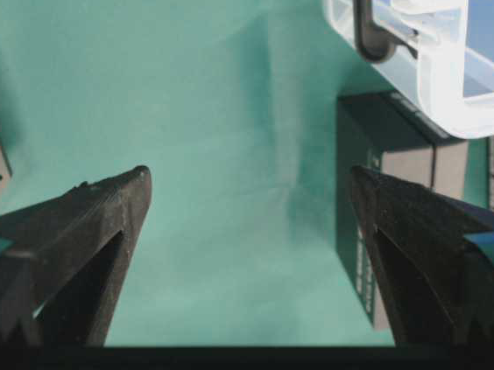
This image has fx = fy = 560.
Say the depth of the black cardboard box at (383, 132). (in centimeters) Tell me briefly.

Close to 35.2 cm.

